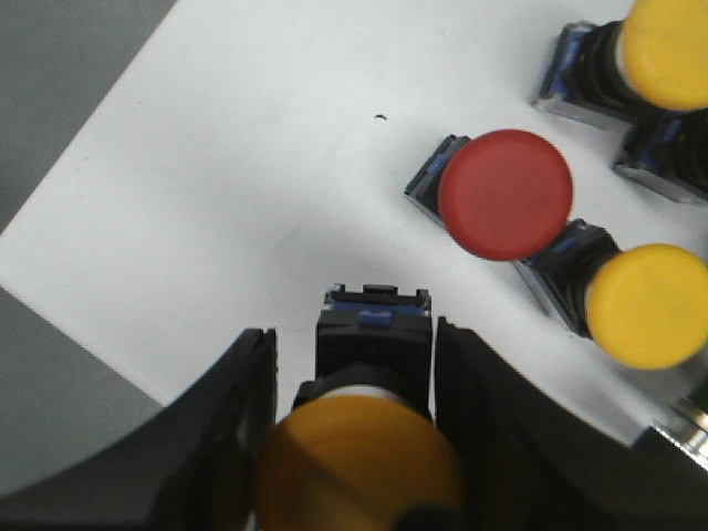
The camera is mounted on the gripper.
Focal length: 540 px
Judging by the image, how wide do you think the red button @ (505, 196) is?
3.8 centimeters
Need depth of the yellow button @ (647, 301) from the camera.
15.9 centimeters
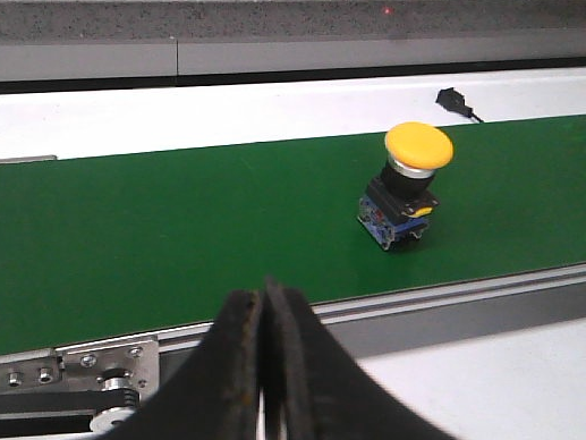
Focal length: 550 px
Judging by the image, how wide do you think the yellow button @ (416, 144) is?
3.7 centimeters
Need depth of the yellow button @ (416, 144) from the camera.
30.7 centimeters
